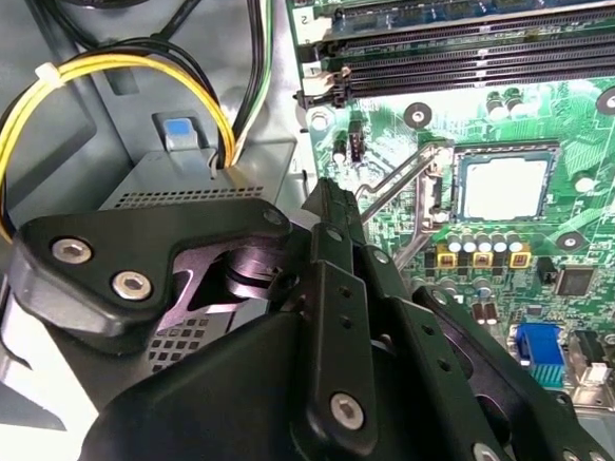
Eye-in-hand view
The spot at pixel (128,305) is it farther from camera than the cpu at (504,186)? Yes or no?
no
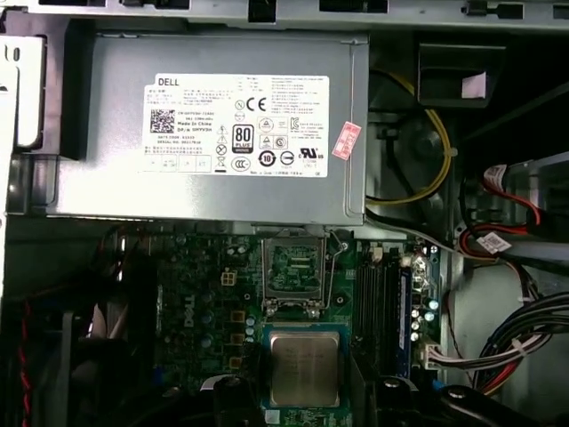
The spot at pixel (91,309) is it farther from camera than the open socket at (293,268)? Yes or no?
no
